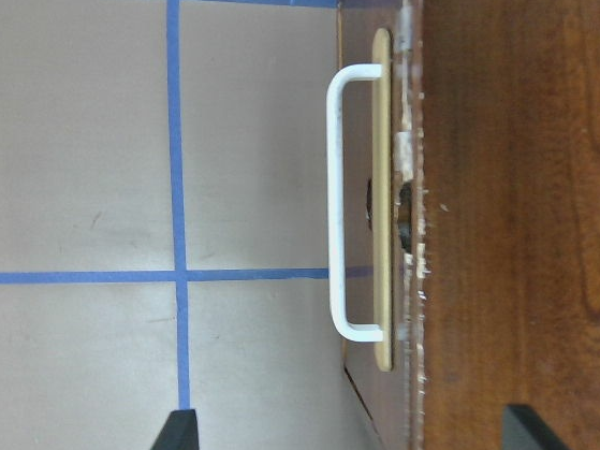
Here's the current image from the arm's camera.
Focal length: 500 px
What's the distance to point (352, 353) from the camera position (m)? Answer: 0.430 m.
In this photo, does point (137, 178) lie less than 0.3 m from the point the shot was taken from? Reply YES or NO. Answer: NO.
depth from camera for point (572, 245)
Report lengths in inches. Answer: 10.2 in.
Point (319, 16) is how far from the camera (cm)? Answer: 44.0 cm.
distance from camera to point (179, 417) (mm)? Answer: 137 mm.
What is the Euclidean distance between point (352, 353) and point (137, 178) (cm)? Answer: 24.1 cm.
